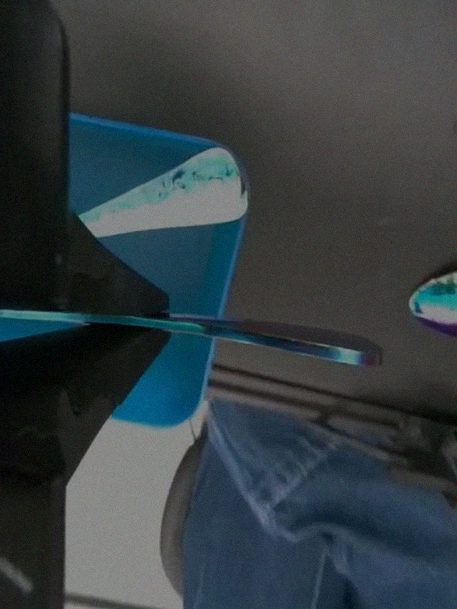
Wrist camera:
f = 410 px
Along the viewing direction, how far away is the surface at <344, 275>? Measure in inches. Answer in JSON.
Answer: {"value_in": 9.3}
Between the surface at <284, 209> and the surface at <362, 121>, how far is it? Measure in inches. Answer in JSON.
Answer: {"value_in": 2.3}
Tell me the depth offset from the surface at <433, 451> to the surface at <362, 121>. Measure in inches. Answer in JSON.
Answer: {"value_in": -2.5}
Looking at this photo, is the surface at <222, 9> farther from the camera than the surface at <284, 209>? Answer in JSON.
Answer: {"value": false}
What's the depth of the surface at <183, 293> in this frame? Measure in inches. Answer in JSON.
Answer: {"value_in": 9.2}
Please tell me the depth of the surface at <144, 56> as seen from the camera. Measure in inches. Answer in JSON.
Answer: {"value_in": 7.4}
